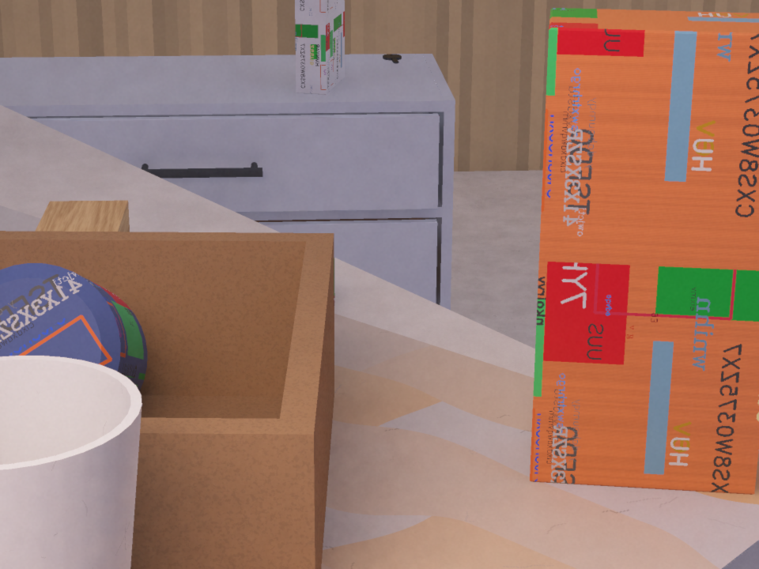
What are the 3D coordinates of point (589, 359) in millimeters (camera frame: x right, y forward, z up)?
(80, 610, -29)

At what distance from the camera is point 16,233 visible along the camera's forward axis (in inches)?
26.88

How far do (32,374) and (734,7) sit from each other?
3685mm

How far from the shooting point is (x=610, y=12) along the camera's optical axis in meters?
0.597

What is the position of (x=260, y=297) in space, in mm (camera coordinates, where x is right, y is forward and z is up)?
(-51, 684, -6)

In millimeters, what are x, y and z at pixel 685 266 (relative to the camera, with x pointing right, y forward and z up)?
(114, 592, 7)

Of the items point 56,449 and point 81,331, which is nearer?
point 56,449

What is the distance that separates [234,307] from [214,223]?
0.864ft

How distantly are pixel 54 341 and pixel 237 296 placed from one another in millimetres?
125

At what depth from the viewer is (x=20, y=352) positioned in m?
0.572

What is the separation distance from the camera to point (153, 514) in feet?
1.666

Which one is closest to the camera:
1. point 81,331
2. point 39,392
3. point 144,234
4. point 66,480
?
point 66,480

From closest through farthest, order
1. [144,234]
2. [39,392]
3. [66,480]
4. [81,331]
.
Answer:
[66,480], [39,392], [81,331], [144,234]

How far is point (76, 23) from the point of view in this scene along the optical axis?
385.1 cm

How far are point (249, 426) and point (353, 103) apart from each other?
4.636ft

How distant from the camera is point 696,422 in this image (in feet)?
2.012

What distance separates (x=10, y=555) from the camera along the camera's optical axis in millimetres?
418

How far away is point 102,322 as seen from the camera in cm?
57.5

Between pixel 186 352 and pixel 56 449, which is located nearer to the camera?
pixel 56 449

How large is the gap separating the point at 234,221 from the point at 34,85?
3.575 feet

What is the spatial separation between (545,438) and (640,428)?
0.037 metres

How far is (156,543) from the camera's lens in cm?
51.1
